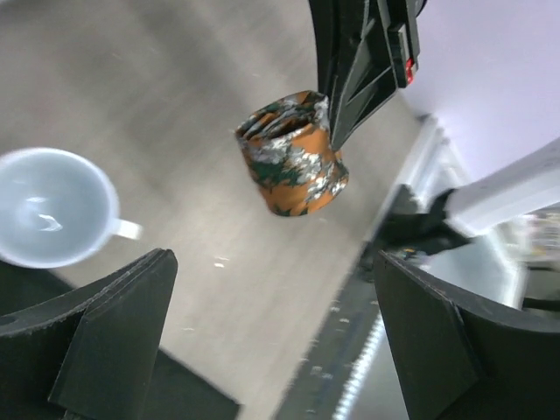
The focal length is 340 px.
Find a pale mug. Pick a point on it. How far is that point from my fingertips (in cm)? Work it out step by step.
Where the fingertips would meet: at (273, 254), depth ≈ 14.9 cm
Pale mug: at (48, 206), depth ≈ 28.8 cm
Ahead = object depth - fingertip depth = 28.8 - 14.9 = 13.9 cm
Right of the fingertips ≈ -19.4 cm
Down from the fingertips ≈ -2.3 cm
Straight-line distance = √(ahead² + right² + down²) = √(13.9² + (-19.4)² + (-2.3)²) = 24.0 cm
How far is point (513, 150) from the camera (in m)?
0.72
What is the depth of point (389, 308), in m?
0.13
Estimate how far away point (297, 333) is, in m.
0.48
